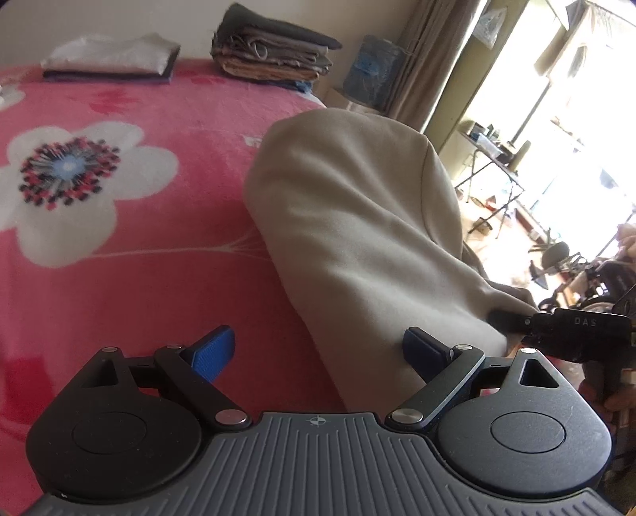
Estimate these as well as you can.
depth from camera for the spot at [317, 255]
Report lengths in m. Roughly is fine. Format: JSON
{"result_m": 0.15}
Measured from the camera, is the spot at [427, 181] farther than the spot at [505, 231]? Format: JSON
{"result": false}
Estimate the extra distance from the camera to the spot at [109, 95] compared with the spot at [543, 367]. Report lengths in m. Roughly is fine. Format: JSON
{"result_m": 0.27}
